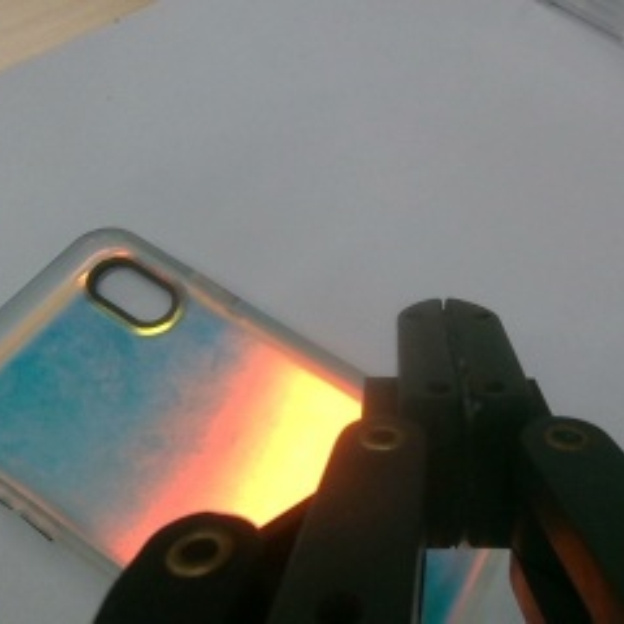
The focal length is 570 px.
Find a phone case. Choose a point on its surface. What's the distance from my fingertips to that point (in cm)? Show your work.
Where the fingertips would meet: pixel (436, 350), depth ≈ 11.4 cm
Phone case: pixel (126, 419), depth ≈ 15.1 cm
Ahead = object depth - fingertip depth = 15.1 - 11.4 = 3.7 cm
Right of the fingertips ≈ -8.0 cm
Down from the fingertips ≈ 2.1 cm
Total distance = √(ahead² + right² + down²) = √(3.7² + (-8.0)² + 2.1²) = 9.1 cm
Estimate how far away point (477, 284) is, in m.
0.185
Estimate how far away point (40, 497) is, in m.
0.140
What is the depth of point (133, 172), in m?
0.194
